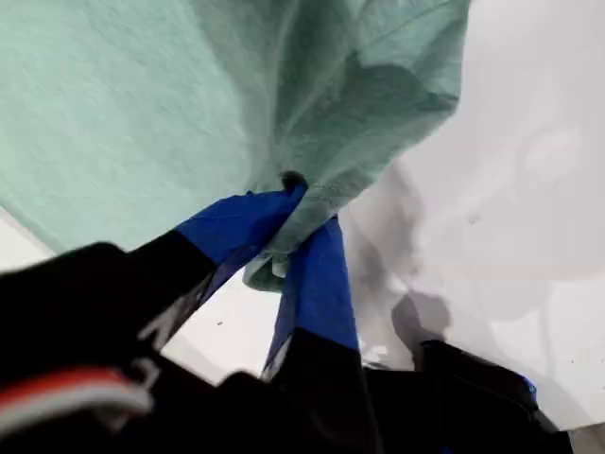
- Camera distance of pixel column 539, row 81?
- 19 centimetres
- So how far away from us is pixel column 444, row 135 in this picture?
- 21 centimetres
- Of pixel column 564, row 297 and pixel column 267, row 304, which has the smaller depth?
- pixel column 564, row 297
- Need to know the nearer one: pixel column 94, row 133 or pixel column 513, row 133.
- pixel column 513, row 133
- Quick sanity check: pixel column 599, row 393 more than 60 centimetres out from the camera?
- no
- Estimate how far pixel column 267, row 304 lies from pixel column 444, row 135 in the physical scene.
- 17 centimetres
